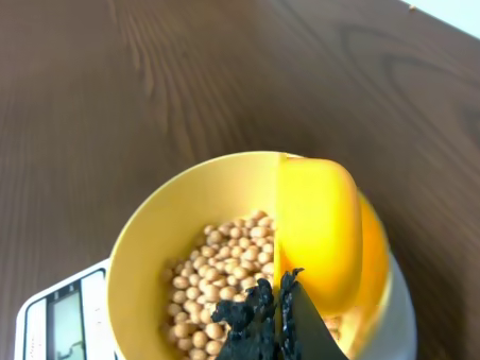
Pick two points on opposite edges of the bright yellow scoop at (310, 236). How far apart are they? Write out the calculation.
True size ≈ 2.8 cm
Edge pixels: (275, 235), (361, 238)
Apparent size = sqrt((361 - 275)^2 + (238 - 235)^2) = 86 px
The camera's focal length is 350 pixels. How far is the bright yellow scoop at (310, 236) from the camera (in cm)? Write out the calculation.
Distance = focal length * true size / apparent size = 350 * 2.8 / 86 = 11.4 cm
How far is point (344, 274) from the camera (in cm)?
10.9
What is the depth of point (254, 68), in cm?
39.0
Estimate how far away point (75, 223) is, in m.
0.276
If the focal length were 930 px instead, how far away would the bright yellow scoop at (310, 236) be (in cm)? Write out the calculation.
Distance = focal length * true size / apparent size = 930 * 2.8 / 86 = 30.3 cm
